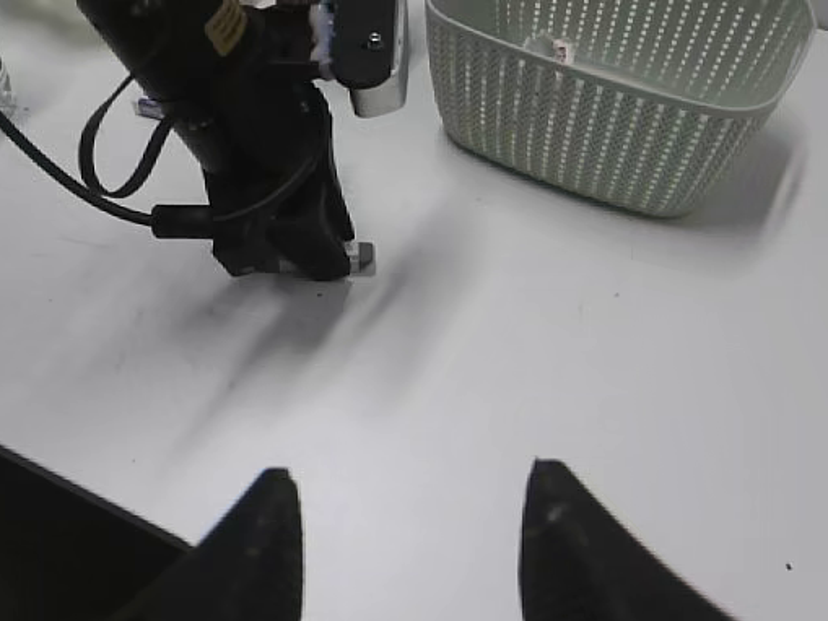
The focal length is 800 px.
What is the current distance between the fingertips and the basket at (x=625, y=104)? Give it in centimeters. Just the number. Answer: 34.7
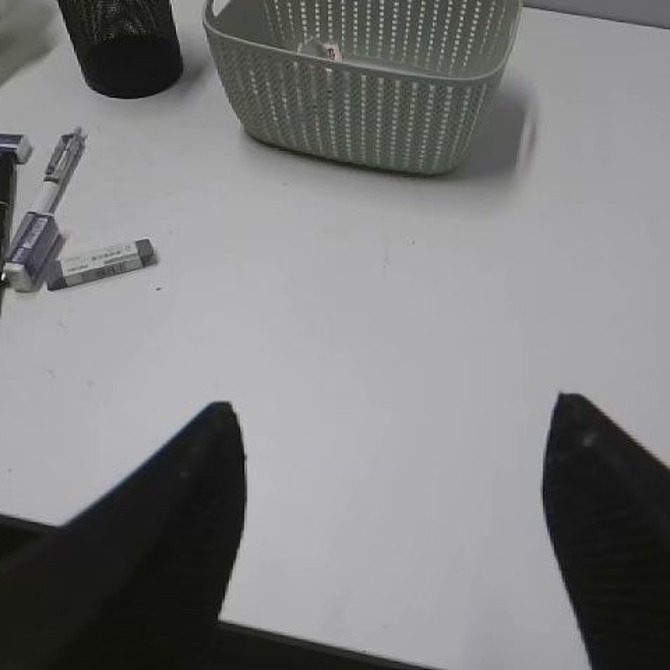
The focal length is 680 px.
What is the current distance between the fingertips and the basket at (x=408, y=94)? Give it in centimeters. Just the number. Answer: 35.7
